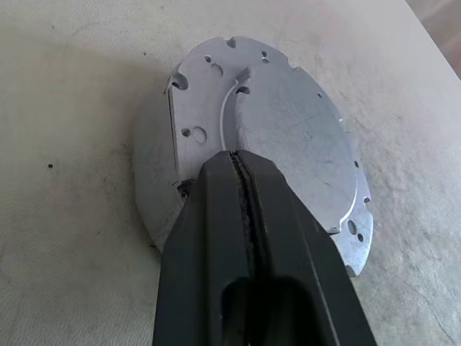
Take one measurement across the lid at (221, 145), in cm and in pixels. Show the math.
True size ≈ 8.6 cm
Edge pixels: (133, 134), (360, 164)
Size in the image = √((360 − 133)² + (164 − 134)²) = 229 px
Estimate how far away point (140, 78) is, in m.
0.149
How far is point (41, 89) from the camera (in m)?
0.121
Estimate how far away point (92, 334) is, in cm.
9.8
